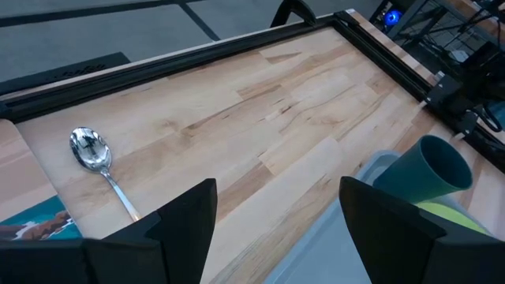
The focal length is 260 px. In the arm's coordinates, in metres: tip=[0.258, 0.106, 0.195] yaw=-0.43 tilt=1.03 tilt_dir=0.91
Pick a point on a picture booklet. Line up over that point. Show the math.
Picture booklet: pixel (31, 225)
Spot straight below the gripper: (195, 274)
Gap right in the image ≈ -0.158 m
Gap up in the image ≈ 0.032 m
Image right, in the arm's axes = (cos(yaw), sin(yaw)) = (cos(-0.43), sin(-0.43)) = (0.909, -0.417)
Image up, in the arm's axes = (-sin(yaw), cos(yaw)) = (0.417, 0.909)
Move = gap right * image right + gap up * image up = -0.158 * (0.909, -0.417) + 0.032 * (0.417, 0.909) = (-0.130, 0.095) m
Target = tip + move = (0.258, 0.106) + (-0.130, 0.095) = (0.128, 0.201) m
Length of the move = sqrt((-0.130)^2 + 0.095^2) = 0.161 m
Lined up before the move (within 0.02 m)? 0.161 >= 0.02, so no
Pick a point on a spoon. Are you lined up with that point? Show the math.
Spoon: pixel (99, 161)
Spot straight below the gripper: (195, 274)
Gap right in the image ≈ -0.122 m
Gap up in the image ≈ 0.103 m
Image right, in the arm's axes = (cos(yaw), sin(yaw)) = (cos(-0.43), sin(-0.43)) = (0.909, -0.417)
Image up, in the arm's axes = (-sin(yaw), cos(yaw)) = (0.417, 0.909)
Move = gap right * image right + gap up * image up = -0.122 * (0.909, -0.417) + 0.103 * (0.417, 0.909) = (-0.068, 0.145) m
Target = tip + move = (0.258, 0.106) + (-0.068, 0.145) = (0.190, 0.251) m
Length of the move = sqrt((-0.068)^2 + 0.145^2) = 0.160 m
Lined up (within 0.02 m)? 0.160 >= 0.02, so no
